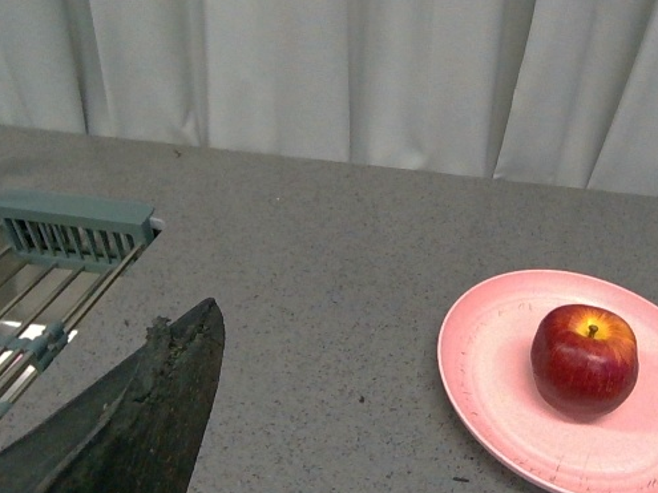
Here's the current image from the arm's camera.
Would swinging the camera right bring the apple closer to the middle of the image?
yes

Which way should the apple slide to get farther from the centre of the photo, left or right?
right

